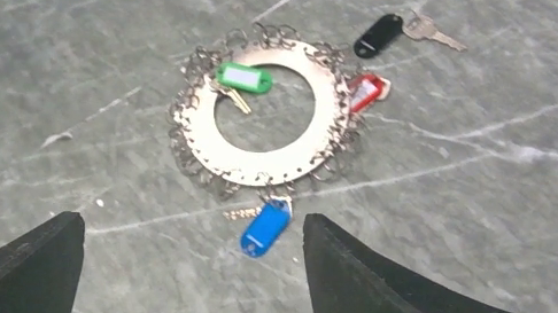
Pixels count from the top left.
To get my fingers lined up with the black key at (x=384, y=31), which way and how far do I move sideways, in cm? right 15.3
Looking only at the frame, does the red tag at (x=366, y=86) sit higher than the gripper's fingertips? yes
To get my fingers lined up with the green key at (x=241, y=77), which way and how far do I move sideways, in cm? right 3.3
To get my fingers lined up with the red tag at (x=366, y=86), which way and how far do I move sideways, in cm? right 13.3
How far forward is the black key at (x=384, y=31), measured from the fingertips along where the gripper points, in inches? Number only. 10.8
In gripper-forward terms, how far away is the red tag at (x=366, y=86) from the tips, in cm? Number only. 22.6
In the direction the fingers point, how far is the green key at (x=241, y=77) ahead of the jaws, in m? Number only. 0.255
